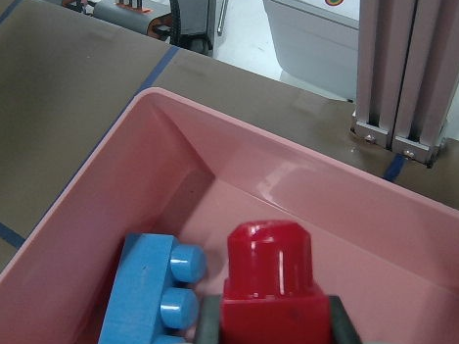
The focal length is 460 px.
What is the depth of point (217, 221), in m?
0.368
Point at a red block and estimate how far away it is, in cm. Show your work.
Position in the image: (275, 319)
Endpoints: (221, 307), (328, 307)
Size in pixels = 328 - 221 = 107 px
Actual size: about 3.1 cm
Distance = focal length * actual size / size in pixels = 460 * 3.1 / 107 = 13.3 cm
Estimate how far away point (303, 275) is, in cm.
13.8
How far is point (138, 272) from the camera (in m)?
0.326
